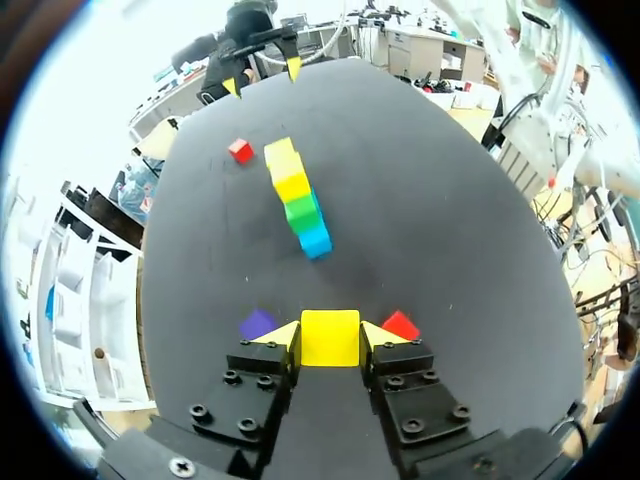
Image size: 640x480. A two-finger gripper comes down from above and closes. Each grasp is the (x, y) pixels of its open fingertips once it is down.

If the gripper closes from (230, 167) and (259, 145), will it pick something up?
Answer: Yes

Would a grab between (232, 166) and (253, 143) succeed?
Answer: Yes

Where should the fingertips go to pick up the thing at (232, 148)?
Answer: [[228, 156], [258, 152]]

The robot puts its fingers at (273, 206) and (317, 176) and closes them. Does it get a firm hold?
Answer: Yes

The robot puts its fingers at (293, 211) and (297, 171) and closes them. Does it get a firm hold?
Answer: No

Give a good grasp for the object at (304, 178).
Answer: [[271, 199], [319, 180]]

